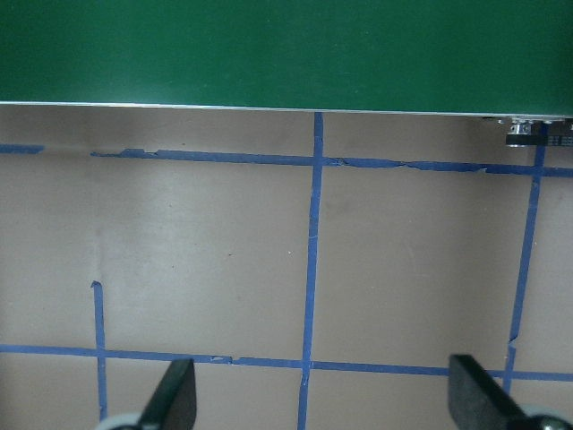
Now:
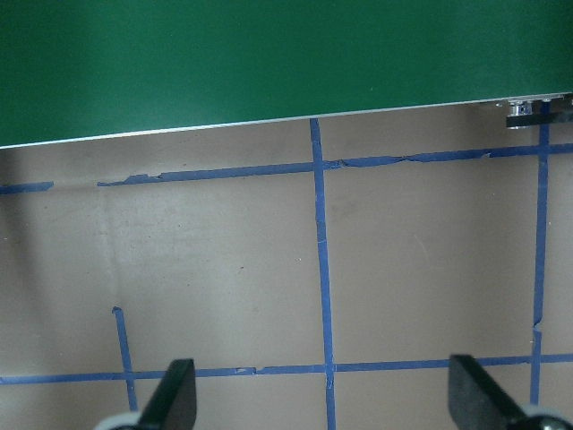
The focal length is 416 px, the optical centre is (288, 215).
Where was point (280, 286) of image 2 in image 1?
[266, 277]
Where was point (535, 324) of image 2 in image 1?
[511, 340]
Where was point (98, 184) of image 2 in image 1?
[92, 153]
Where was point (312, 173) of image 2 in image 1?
[310, 167]
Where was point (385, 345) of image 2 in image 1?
[363, 346]
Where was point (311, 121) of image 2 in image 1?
[315, 115]
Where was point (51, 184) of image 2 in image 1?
[41, 148]
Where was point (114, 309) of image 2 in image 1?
[93, 284]
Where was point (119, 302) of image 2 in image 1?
[99, 277]
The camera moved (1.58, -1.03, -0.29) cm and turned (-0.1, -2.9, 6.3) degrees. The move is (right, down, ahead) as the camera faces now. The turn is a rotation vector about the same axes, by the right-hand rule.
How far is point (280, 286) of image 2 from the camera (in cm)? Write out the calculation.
Same point in image 1: (266, 277)
Lens distortion: small
With the camera's turn undone = (266, 277) rotated by (0.1, 2.9, -6.3) degrees = (294, 277)
Shift in x = 294 - 280 = 14 px
Pixels from centre = 294 - 288 = 6 px
Depth = (focal length * move right - pixels from centre * move ahead) / shift = (416 * 1.58 - 6 * (-0.29)) / 14 = (657.28 - (-1.74)) / 14 = 659.02 / 14 = 47.1 cm
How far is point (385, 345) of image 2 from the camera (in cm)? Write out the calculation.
Same point in image 1: (363, 346)
Lens distortion: small
With the camera's turn undone = (363, 346) rotated by (0.1, 2.9, -6.3) degrees = (399, 336)
Shift in x = 399 - 385 = 14 px
Pixels from centre = 399 - 288 = 111 px
Depth = (focal length * move right - pixels from centre * move ahead) / shift = (416 * 1.58 - 111 * (-0.29)) / 14 = (657.28 - (-32.19)) / 14 = 689.47 / 14 = 49.2 cm
